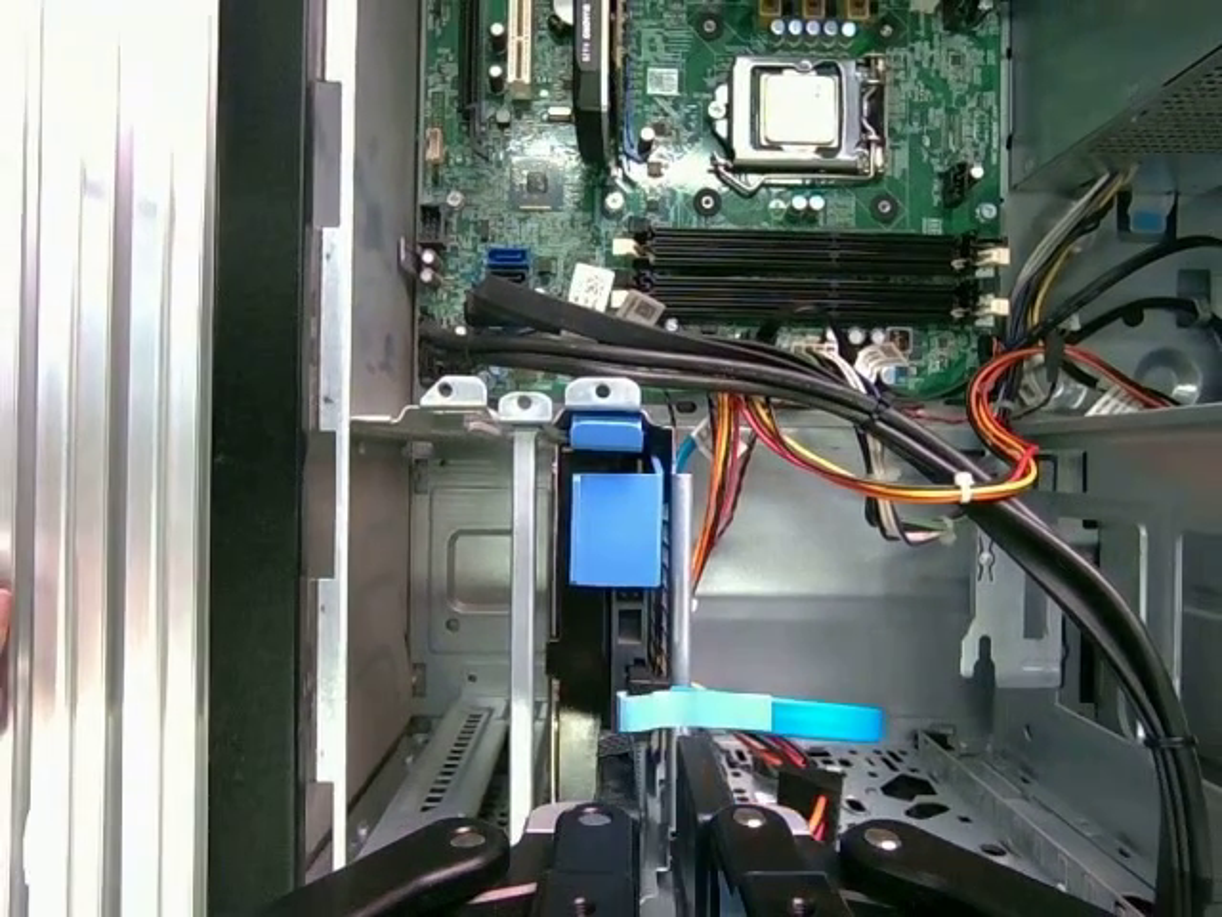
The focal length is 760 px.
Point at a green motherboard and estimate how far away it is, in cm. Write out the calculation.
Position in the image: (506, 176)
Edges: (422, 162), (999, 162)
Size in pixels = 999 - 422 = 577 px
Real size: about 24.7 cm
Depth = focal length * real size / size in pixels = 760 * 24.7 / 577 = 32.5 cm
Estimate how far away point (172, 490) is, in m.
0.333
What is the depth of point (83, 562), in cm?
33.3
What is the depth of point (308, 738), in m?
0.162
